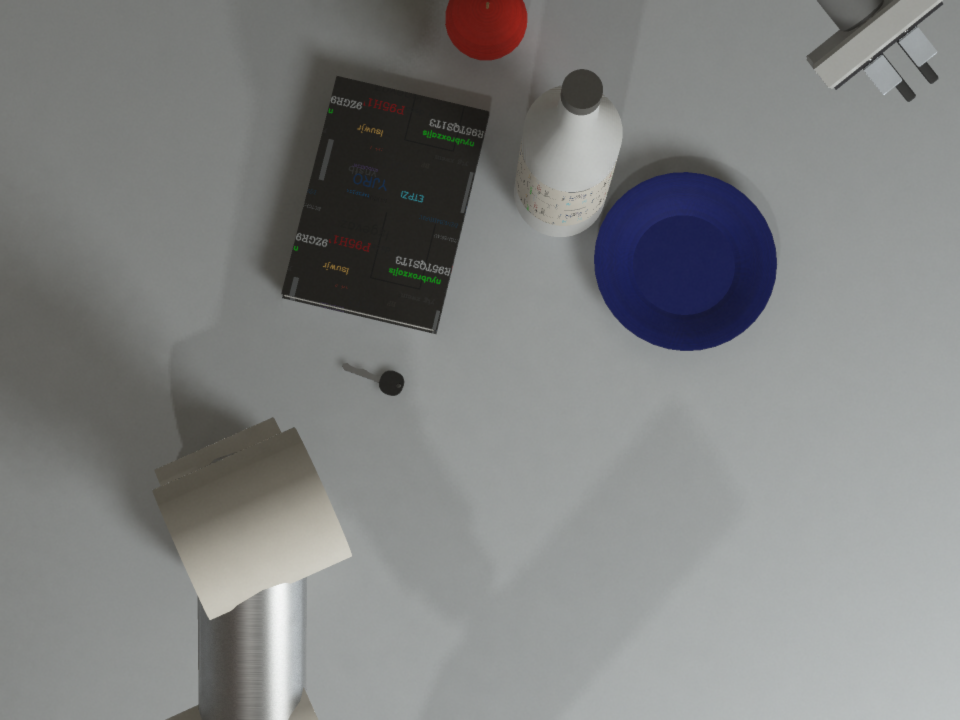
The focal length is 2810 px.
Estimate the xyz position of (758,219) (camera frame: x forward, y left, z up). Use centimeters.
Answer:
(230.6, -22.9, 11.5)

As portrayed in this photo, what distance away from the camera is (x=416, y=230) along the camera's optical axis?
2.298 m

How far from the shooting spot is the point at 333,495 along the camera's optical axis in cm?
227.1

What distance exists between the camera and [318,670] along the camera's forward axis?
2244 millimetres

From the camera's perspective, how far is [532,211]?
2.269m

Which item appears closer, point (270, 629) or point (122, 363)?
point (270, 629)

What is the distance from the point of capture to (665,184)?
2.311 m

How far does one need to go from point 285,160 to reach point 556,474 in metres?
0.344

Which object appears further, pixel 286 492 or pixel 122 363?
pixel 122 363

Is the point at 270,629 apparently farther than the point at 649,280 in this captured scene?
No

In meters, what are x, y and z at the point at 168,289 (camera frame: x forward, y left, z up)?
(2.300, 0.255, 0.058)

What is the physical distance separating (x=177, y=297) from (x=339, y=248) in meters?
0.139

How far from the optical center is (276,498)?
176.2cm

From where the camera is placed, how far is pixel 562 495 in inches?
89.60

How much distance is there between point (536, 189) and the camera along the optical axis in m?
2.199

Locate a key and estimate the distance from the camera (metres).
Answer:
(383, 380), 2.287 metres

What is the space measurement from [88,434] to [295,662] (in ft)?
1.675

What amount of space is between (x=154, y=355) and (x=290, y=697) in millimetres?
529

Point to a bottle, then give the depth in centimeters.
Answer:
[567,156], 211.1 centimeters
